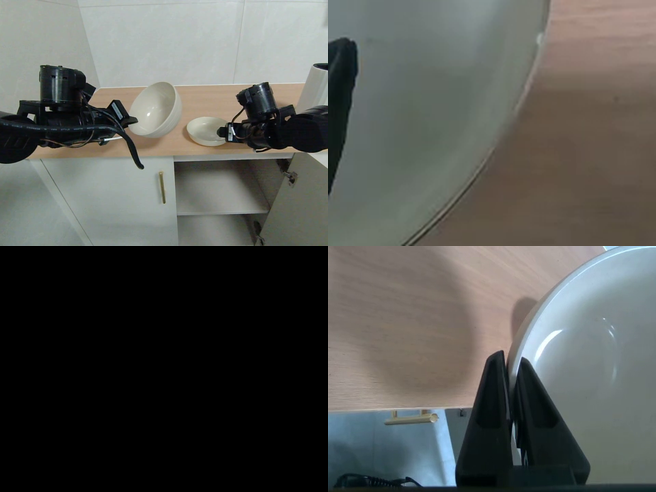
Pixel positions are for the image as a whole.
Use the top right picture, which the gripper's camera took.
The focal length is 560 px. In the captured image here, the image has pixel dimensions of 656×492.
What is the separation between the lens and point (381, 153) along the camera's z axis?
0.159m

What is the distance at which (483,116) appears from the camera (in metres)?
0.149

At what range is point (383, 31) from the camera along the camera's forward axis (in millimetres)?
166

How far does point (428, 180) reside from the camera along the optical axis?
0.149 meters

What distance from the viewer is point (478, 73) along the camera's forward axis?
155mm

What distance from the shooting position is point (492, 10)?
6.14 inches

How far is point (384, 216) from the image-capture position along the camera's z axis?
5.86 inches

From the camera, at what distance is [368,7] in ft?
0.551

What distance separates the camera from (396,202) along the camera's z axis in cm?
15.0
